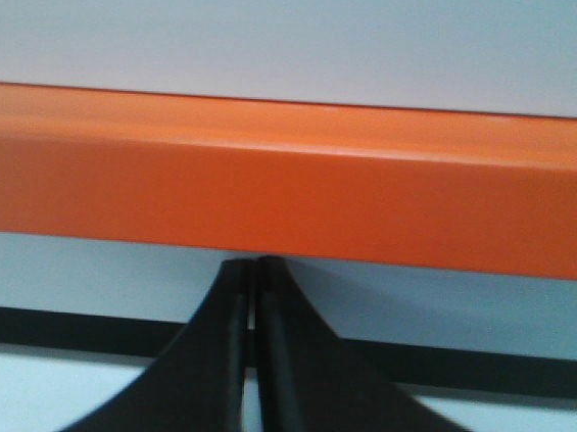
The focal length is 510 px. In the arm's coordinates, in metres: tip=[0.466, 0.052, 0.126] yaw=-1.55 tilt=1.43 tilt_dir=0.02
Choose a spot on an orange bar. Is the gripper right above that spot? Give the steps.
Orange bar: at (250, 182)
Spot straight below the gripper: (251, 296)
Offset right in the picture ≈ -0.001 m
Offset up in the picture ≈ -0.014 m (measured parallel to the ground, though from here the point appears above the landing spot)
Picture right, in the arm's axes = (cos(yaw), sin(yaw)) = (cos(-1.55), sin(-1.55)) = (0.021, -1.000)
Picture up, in the arm's axes = (-sin(yaw), cos(yaw)) = (1.000, 0.021)
Move = offset right × picture right + offset up × picture up = -0.001 × (0.021, -1.000) + (-0.014) × (1.000, 0.021) = (-0.014, 0.001) m
Goal = tip + move = (0.466, 0.052) + (-0.014, 0.001) = (0.452, 0.053) m
Distance to move = √((-0.014)² + 0.001²) = 0.014 m
Lined up (within 0.02 m)? 0.014 < 0.02, so yes
